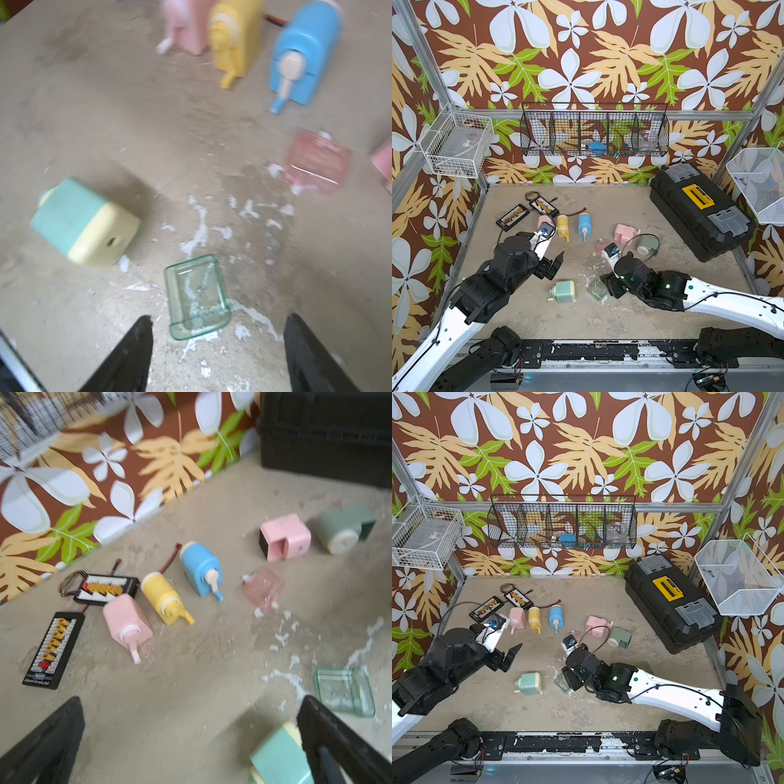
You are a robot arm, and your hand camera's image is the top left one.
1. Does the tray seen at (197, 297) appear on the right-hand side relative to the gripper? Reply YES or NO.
NO
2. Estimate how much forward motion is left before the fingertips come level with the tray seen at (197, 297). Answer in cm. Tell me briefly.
10.6 centimeters along the approach axis.
